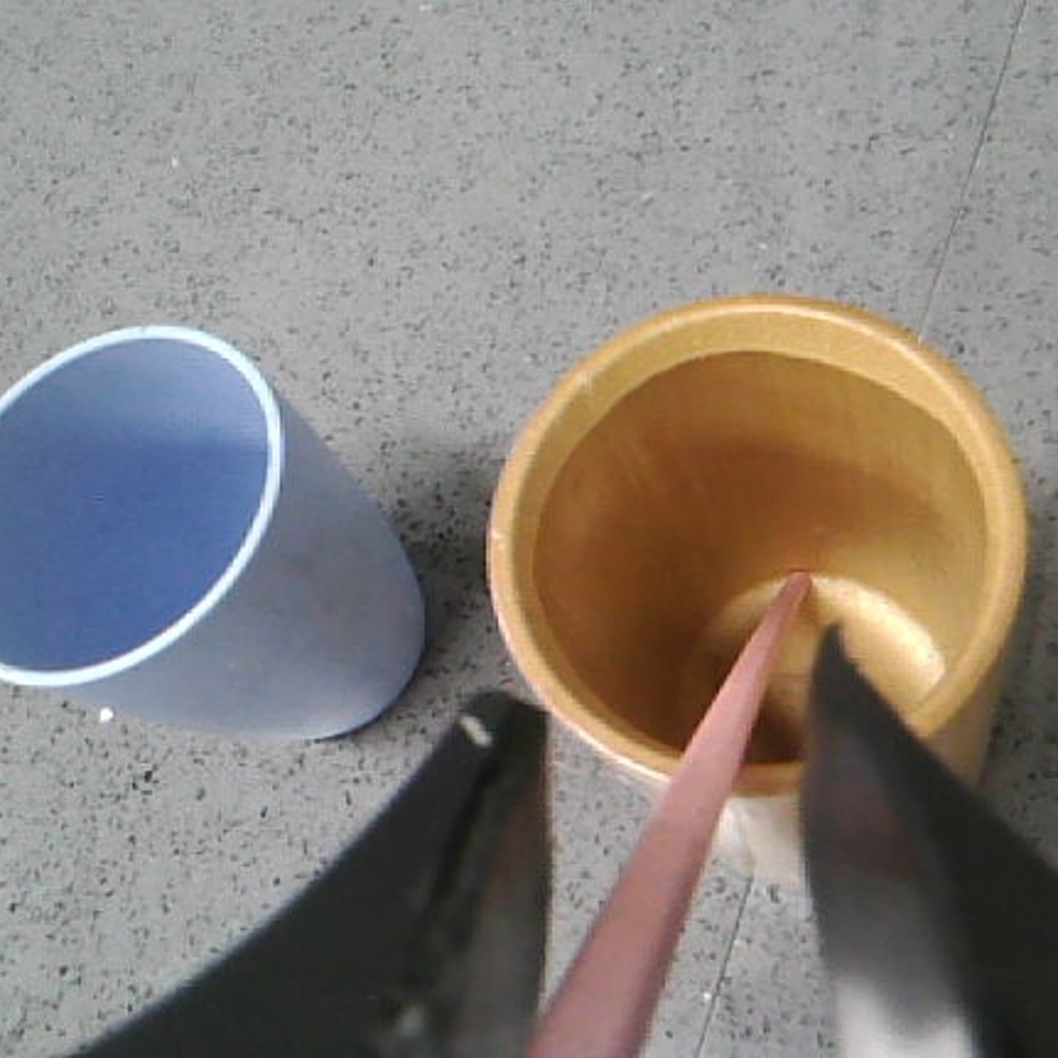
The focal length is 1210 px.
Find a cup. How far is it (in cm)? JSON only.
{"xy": [153, 548], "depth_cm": 30.1}
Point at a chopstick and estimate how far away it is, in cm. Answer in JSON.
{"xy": [600, 1010], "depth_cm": 8.9}
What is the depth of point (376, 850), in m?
0.084
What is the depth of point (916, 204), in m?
0.358
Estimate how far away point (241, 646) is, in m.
0.239
